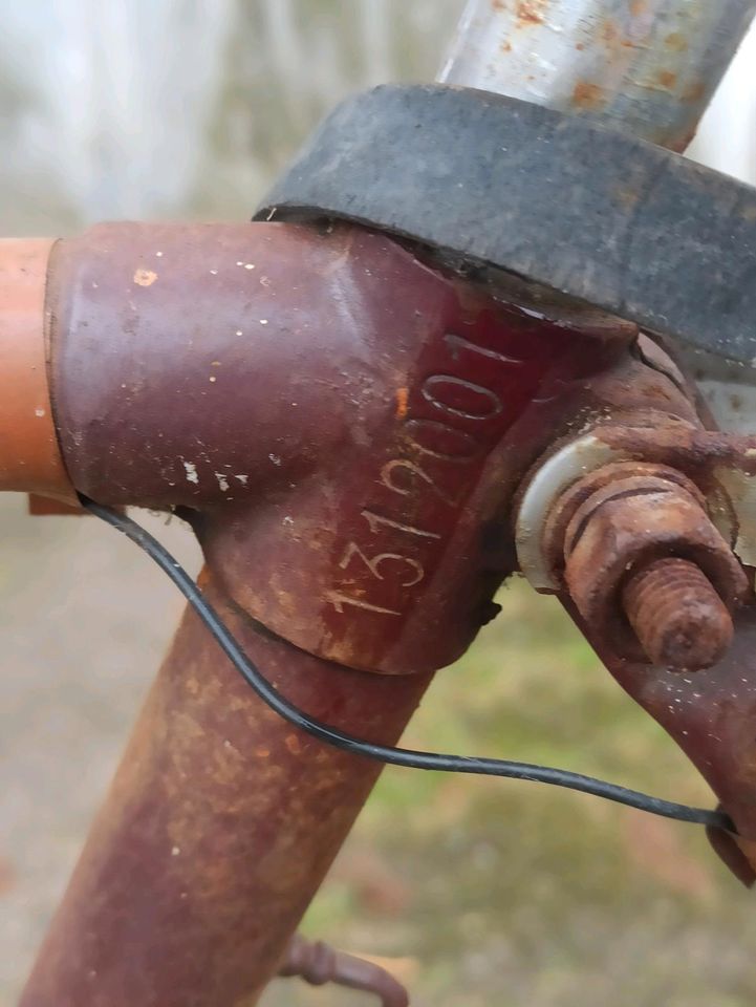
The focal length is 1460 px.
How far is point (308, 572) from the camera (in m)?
0.17
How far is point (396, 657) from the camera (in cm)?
17.2
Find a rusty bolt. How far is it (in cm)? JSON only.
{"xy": [648, 565], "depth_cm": 14.3}
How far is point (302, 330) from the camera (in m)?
0.16
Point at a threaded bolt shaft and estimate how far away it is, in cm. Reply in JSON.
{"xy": [677, 616], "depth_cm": 13.8}
